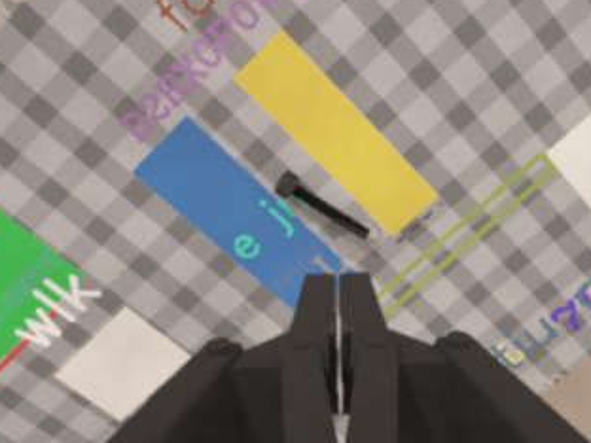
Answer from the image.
The actual distance between point (385, 163) and the bolt located at (317, 203) is close to three centimetres.
The distance from the camera to the bolt located at (317, 203) is twenty-five centimetres.
The image puts point (385, 163) at a depth of twenty-five centimetres.
